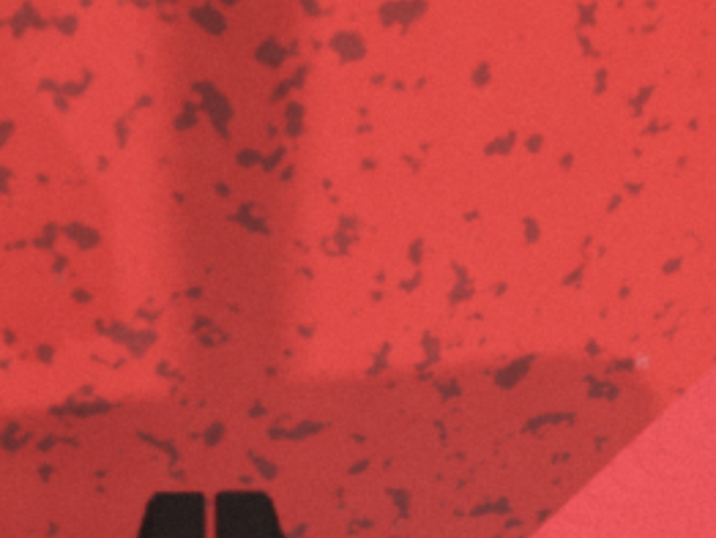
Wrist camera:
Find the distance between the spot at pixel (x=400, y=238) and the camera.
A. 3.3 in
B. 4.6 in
B
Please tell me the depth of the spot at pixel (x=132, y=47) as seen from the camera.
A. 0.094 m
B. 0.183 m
A
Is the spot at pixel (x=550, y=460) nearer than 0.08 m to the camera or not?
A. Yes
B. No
B
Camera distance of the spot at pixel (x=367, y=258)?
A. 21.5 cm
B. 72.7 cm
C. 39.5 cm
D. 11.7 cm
D
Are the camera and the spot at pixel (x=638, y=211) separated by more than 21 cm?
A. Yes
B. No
B
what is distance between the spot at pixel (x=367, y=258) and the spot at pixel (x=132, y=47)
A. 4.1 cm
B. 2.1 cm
A
